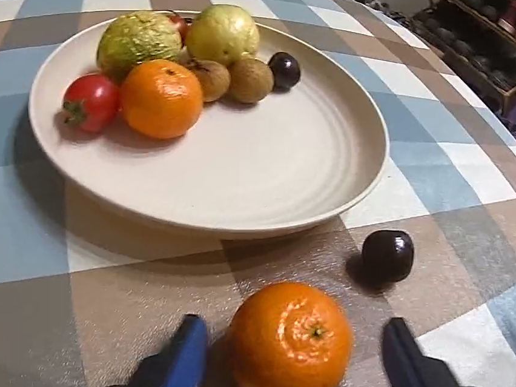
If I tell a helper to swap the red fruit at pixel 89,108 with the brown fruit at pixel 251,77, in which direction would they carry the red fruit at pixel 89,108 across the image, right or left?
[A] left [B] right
B
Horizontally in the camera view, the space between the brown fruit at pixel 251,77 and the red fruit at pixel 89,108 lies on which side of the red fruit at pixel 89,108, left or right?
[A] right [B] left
A
